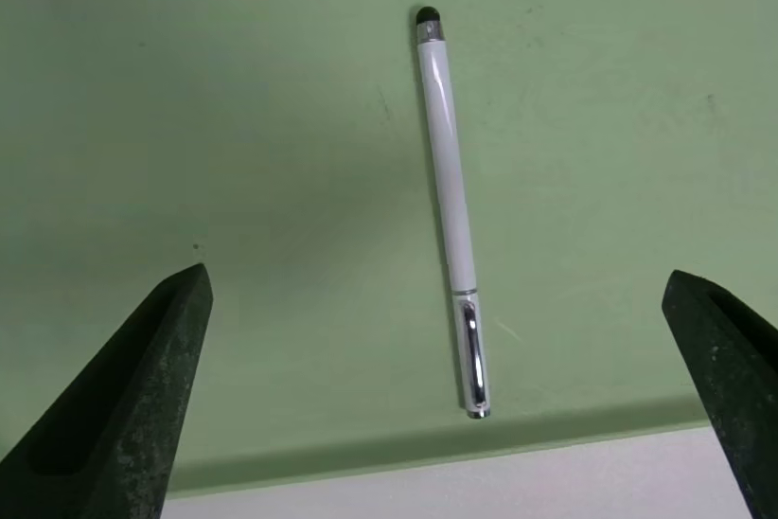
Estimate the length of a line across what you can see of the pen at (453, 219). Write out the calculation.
Real size ≈ 13.9 cm
Endpoints: (426, 6), (479, 418)
Apparent size = √((479 − 426)² + (418 − 6)²) = 415 px
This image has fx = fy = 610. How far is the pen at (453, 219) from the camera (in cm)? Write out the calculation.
Depth = focal length × real size / apparent size = 610 × 13.9 / 415 = 20.4 cm
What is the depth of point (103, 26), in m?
0.191
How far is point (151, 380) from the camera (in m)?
0.090
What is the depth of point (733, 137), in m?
0.211
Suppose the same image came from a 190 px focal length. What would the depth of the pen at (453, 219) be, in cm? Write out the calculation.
Depth = focal length × real size / apparent size = 190 × 13.9 / 415 = 6.4 cm
